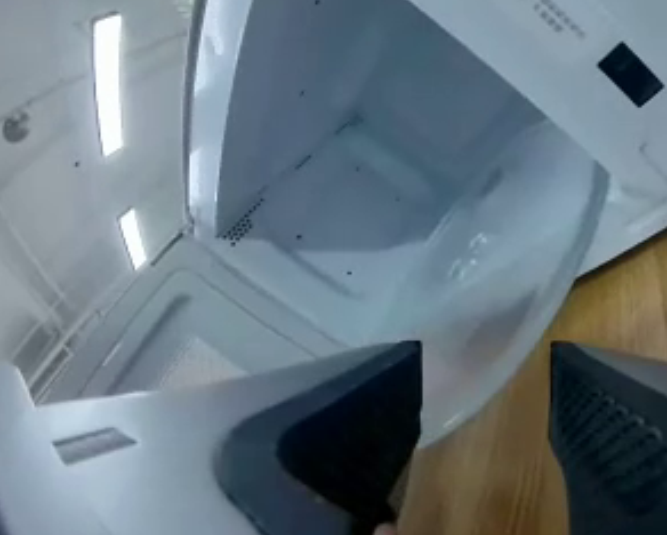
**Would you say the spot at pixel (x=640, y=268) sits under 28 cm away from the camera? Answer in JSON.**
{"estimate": true}

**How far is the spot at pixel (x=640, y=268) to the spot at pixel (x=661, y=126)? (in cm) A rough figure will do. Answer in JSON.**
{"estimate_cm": 8}

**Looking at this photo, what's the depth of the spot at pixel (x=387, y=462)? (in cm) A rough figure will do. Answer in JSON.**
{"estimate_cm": 9}

